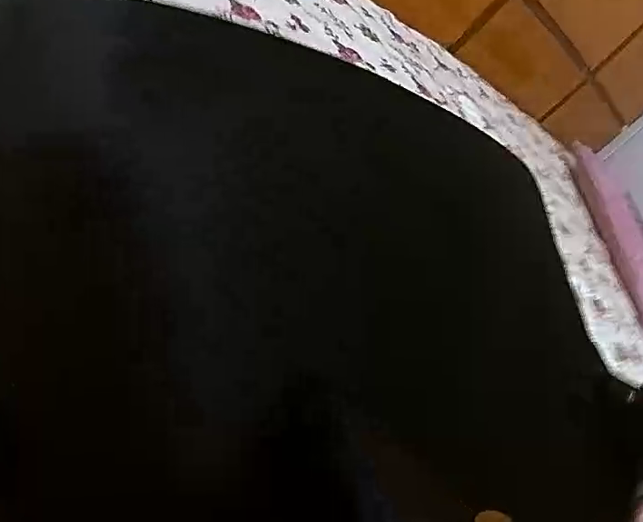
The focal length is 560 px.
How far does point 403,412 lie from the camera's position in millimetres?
162

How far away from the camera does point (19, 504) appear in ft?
0.32

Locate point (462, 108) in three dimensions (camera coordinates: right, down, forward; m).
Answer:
(0.156, -0.156, 0.565)

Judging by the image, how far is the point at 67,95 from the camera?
0.447 feet

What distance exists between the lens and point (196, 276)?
0.438ft

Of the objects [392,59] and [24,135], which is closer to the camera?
[24,135]

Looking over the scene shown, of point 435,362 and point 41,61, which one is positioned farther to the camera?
point 435,362

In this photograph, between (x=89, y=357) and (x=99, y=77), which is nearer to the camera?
(x=89, y=357)

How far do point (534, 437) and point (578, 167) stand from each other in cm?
86.1

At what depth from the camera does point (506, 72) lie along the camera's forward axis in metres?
0.90

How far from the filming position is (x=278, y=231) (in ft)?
0.52

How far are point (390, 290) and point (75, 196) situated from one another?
10.1 cm

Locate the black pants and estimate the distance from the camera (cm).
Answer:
(245, 260), 14.7 cm

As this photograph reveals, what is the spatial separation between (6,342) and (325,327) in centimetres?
8.4

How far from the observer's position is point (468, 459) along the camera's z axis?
17.2 centimetres

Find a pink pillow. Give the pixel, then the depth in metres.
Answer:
[622, 223], 0.850 metres

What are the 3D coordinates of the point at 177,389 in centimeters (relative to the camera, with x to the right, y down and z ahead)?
(-3.1, 2.8, 11.7)

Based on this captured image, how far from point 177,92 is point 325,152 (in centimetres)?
5.5

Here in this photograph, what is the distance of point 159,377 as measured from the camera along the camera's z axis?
116mm
